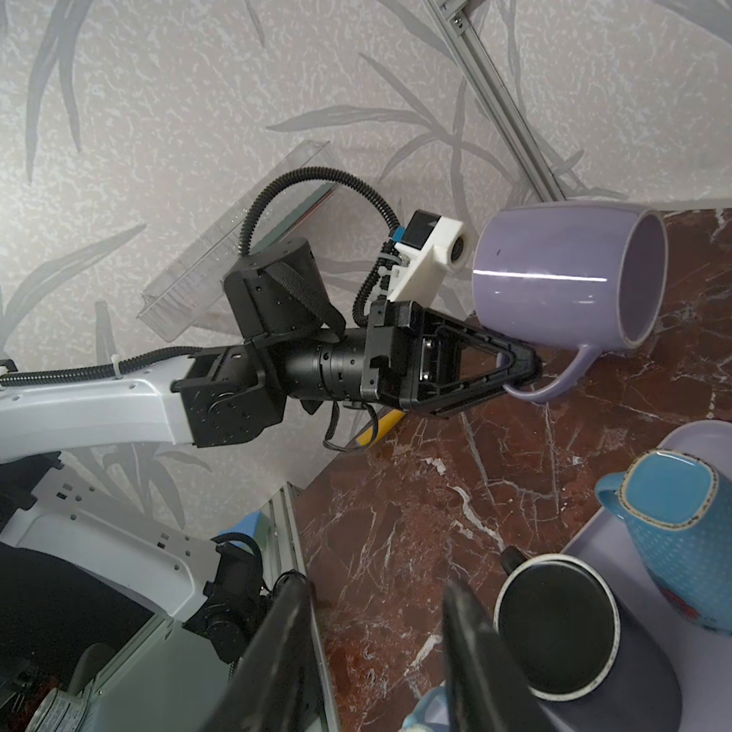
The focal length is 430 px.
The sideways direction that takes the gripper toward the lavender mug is right.
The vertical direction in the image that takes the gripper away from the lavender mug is down.
